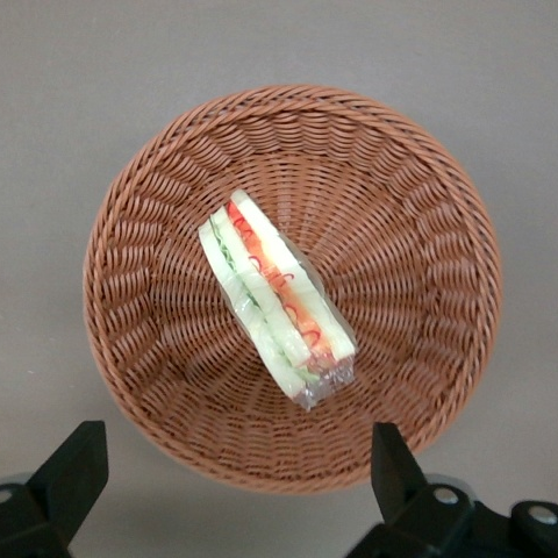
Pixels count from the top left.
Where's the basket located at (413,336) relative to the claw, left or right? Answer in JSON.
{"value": "right"}
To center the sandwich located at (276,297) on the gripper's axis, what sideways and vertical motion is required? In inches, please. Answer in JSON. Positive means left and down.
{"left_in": -0.5, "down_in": -1.1}
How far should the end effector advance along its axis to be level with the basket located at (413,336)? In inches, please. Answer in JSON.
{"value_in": 7.8}
